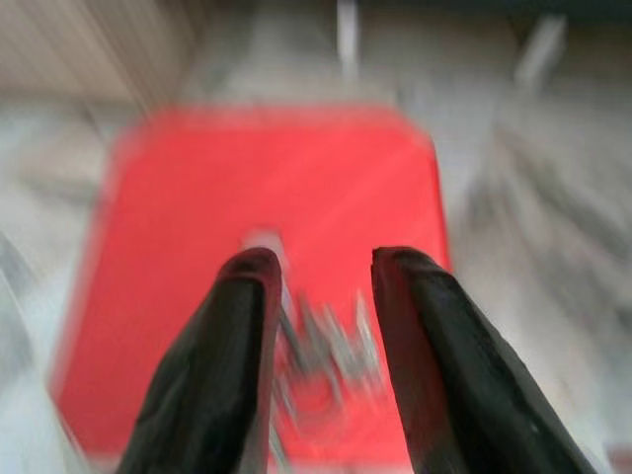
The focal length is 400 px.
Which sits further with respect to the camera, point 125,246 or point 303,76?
point 303,76

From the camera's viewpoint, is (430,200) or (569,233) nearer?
(430,200)

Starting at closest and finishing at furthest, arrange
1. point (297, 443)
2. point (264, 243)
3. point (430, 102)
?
point (297, 443)
point (264, 243)
point (430, 102)

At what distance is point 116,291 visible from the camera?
10.96 inches

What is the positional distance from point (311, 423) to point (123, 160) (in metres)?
0.248

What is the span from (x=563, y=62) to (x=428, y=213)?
0.873 meters

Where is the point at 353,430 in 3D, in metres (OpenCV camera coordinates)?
(0.022, 0.118, 0.237)

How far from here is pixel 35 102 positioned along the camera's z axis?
0.933 metres

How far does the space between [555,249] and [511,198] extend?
0.125 m

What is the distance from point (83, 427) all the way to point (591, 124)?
1.014 metres

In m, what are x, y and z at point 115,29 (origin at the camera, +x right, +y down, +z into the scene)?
(-0.344, -0.347, 0.684)

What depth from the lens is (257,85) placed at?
925mm

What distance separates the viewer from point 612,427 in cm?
63.3

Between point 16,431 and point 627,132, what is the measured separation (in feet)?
4.210

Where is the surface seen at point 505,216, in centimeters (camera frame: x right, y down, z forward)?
(37.3, -2.9, 78.6)

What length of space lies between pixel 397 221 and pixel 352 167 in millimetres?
57

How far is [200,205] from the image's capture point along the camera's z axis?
0.303 m

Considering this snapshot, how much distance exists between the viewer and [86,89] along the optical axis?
798mm

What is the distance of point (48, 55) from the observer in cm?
73.1

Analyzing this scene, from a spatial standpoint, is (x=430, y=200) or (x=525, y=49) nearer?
(x=430, y=200)

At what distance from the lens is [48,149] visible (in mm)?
878

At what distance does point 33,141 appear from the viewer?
88.8 cm

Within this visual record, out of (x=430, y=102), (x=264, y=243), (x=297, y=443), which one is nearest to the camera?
(x=297, y=443)
